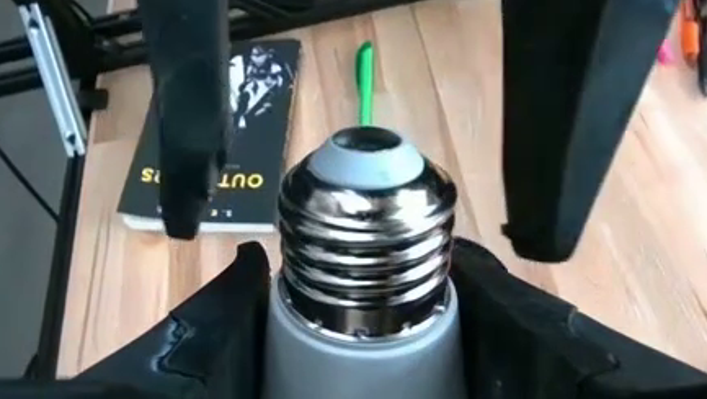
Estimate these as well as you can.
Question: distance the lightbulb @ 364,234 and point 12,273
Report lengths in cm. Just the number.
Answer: 160.4

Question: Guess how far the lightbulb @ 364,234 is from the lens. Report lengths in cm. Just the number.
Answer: 7.4

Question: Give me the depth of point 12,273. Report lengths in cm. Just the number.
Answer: 136.5

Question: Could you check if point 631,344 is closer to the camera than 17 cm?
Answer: yes

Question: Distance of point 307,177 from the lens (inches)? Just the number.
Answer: 3.2

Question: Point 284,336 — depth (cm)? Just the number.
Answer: 8.1

